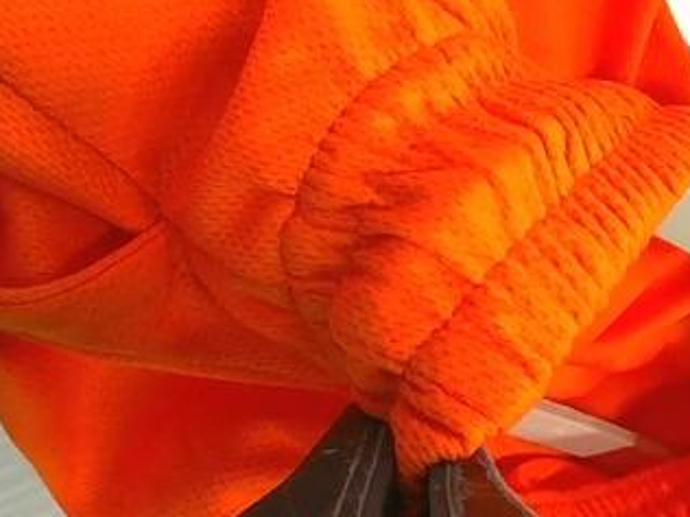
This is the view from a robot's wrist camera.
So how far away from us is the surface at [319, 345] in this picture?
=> Around 0.152 metres.
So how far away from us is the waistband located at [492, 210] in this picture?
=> Around 0.141 metres.
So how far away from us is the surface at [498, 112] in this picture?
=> Around 0.151 metres.
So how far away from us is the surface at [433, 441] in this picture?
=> Around 0.119 metres.
